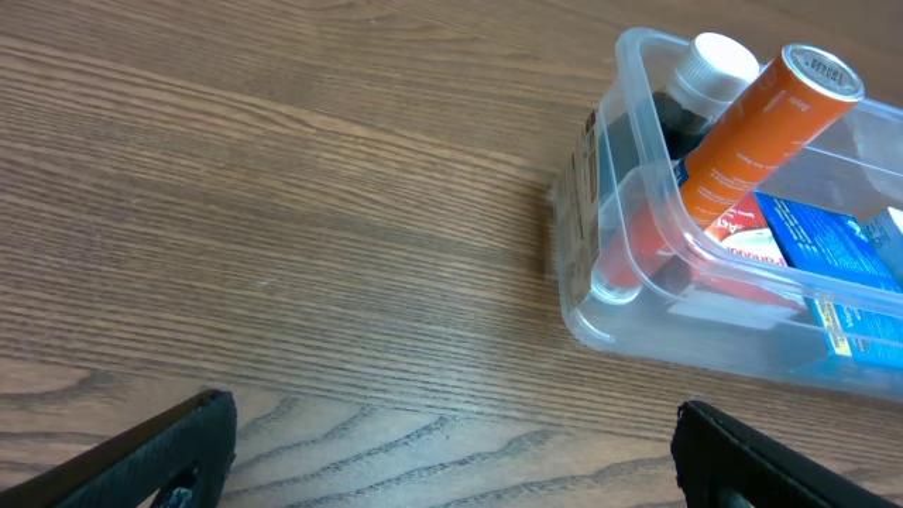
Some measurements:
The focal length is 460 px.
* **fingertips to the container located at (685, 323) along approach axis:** 9 cm
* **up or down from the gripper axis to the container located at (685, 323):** down
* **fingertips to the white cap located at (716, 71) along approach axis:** 12 cm
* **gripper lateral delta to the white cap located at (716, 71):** right: 10 cm
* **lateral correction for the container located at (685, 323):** right
